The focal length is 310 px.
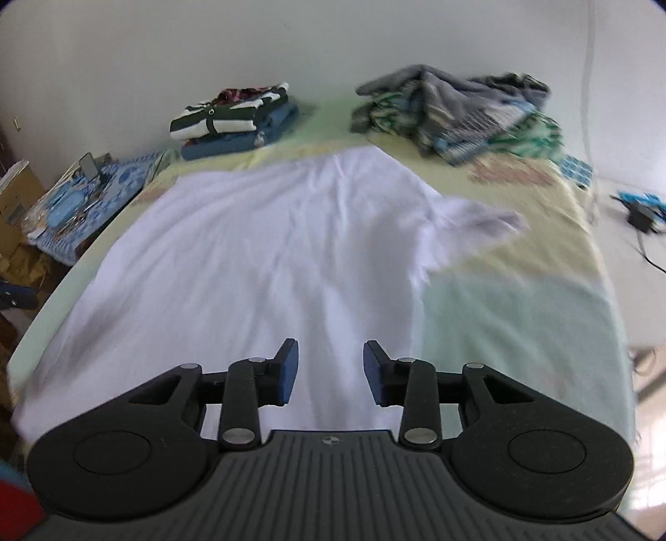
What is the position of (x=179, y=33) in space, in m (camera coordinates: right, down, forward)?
(-0.412, -0.637, 0.558)

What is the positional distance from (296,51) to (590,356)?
761 millimetres

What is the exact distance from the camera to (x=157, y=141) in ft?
2.817

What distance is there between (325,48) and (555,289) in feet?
2.147

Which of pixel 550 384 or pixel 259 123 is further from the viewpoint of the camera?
pixel 259 123

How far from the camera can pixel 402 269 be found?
0.267 meters

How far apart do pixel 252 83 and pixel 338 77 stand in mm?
225

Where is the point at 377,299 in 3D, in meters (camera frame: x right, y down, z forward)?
(0.035, 0.022, 0.253)

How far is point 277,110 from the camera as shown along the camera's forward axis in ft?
1.866

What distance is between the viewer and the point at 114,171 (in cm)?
72.3

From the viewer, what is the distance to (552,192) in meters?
0.302

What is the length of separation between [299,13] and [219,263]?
594mm

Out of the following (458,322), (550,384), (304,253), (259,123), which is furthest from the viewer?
(259,123)

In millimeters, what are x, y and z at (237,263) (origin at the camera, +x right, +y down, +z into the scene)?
(-100, -10, 309)

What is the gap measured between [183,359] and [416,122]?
45.5 cm

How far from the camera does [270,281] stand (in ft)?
0.934

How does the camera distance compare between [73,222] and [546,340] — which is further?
[73,222]

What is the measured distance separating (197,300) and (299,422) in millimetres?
163

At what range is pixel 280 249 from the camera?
1.009ft

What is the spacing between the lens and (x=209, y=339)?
0.833 feet

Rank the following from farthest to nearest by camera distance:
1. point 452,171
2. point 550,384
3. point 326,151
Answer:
point 326,151 > point 452,171 > point 550,384

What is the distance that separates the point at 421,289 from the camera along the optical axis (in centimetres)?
25.1

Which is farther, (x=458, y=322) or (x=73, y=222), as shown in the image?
(x=73, y=222)
